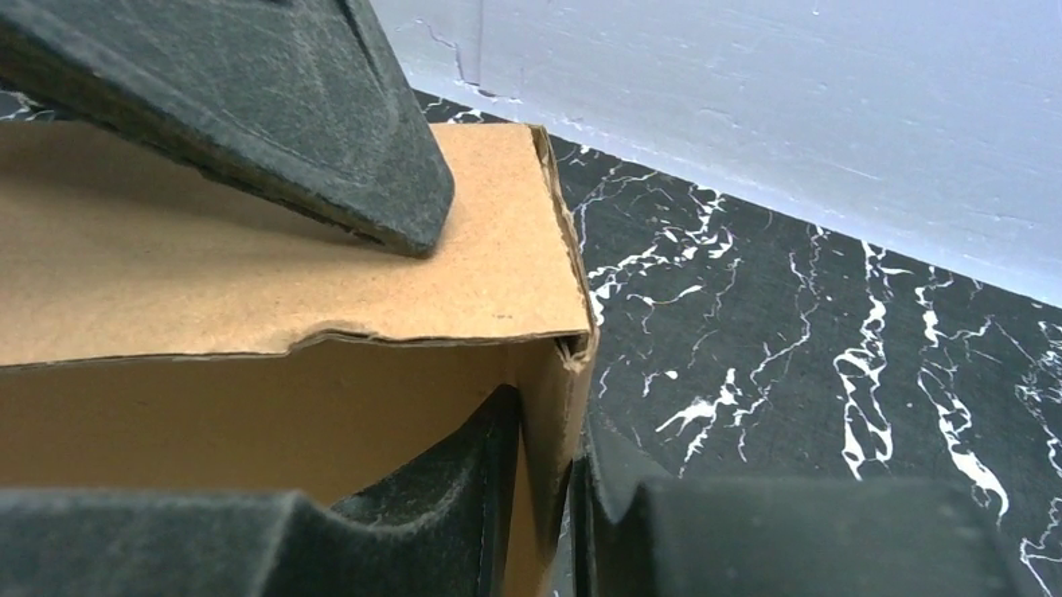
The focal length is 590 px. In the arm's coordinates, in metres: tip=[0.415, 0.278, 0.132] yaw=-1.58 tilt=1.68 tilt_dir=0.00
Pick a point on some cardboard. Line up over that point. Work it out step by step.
Cardboard: pixel (239, 352)
Going straight down, the gripper lands at: (525, 587)
Offset right in the picture ~ -0.041 m
Offset up in the picture ~ -0.043 m (measured parallel to the ground, though from here the point appears above the landing spot)
Picture right, in the arm's axes = (cos(yaw), sin(yaw)) = (cos(-1.58), sin(-1.58)) = (-0.009, -1.000)
Picture up, in the arm's axes = (-sin(yaw), cos(yaw)) = (1.000, -0.009)
Move = offset right * picture right + offset up * picture up = -0.041 * (-0.009, -1.000) + (-0.043) * (1.000, -0.009) = (-0.043, 0.041) m
New position = tip + move = (0.415, 0.278) + (-0.043, 0.041) = (0.372, 0.319) m
Length of the move = sqrt((-0.043)**2 + 0.041**2) = 0.059 m
Lined up to begin with (within 0.02 m)? 0.059 >= 0.02, so no
